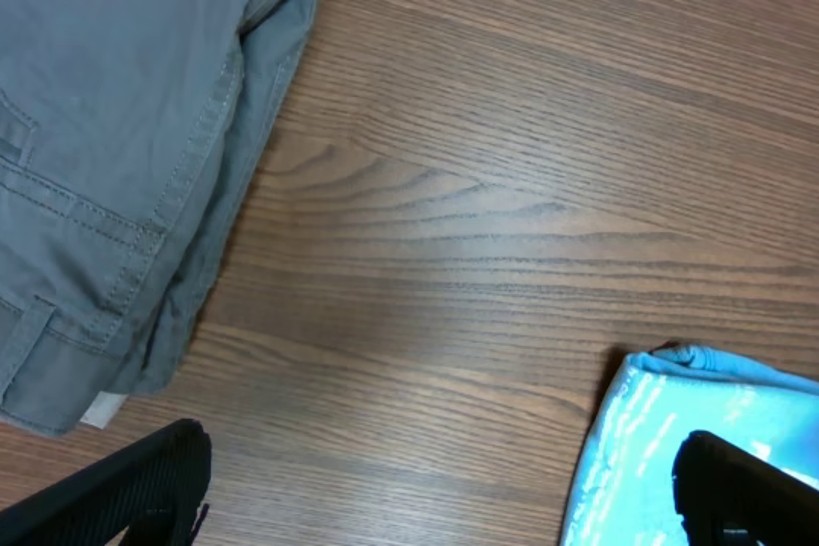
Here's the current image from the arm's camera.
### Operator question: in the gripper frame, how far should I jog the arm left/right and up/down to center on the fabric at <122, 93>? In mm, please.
130 mm left, 51 mm up.

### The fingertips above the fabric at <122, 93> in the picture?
No.

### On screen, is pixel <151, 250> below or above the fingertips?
Above.

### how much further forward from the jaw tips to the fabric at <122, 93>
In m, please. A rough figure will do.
~0.14 m.

